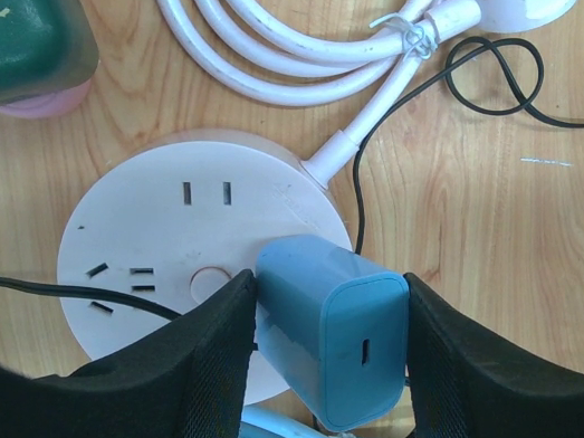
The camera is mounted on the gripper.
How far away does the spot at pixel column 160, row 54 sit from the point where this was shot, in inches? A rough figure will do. Roughly 7 inches.
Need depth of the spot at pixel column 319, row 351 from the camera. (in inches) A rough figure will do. Roughly 4 inches.
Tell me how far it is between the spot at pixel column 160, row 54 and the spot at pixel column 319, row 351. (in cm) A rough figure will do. Estimated: 12 centimetres.
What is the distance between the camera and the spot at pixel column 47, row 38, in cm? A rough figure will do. Its depth is about 9 centimetres.
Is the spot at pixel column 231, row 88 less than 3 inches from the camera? No
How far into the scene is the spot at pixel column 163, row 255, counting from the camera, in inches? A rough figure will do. Roughly 6 inches from the viewpoint.
